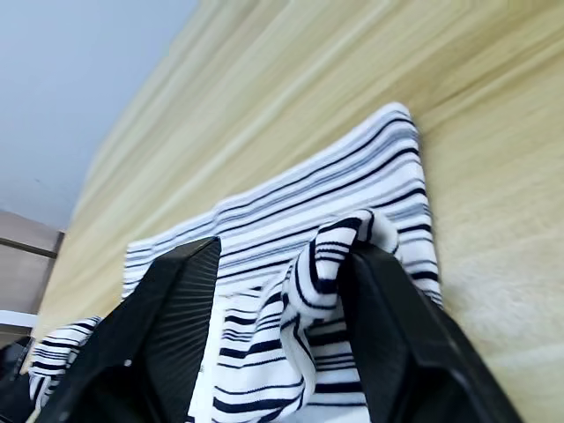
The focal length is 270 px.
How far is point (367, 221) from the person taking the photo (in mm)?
83

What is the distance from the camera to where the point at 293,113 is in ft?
0.745

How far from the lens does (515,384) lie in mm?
83

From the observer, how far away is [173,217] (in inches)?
12.11

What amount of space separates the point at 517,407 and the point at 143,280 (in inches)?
4.58

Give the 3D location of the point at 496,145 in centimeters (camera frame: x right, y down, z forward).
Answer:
(9.3, -3.5, 11.5)

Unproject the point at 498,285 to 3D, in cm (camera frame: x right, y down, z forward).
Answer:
(7.8, 2.2, 9.7)

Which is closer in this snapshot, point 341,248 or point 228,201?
point 341,248

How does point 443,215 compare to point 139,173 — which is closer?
point 443,215

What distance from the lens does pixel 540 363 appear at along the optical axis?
82 mm

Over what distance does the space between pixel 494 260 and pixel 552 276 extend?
0.054 ft

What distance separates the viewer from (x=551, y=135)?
0.103 meters

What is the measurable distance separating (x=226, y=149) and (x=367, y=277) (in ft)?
0.824

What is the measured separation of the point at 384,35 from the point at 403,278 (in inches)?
7.76

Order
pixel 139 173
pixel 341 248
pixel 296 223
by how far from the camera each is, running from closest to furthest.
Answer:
pixel 341 248, pixel 296 223, pixel 139 173

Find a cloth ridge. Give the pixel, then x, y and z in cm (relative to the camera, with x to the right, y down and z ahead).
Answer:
[339, 242], at (1.6, 0.5, 7.5)

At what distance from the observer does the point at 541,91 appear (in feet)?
0.365

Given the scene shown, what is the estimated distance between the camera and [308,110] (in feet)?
0.698
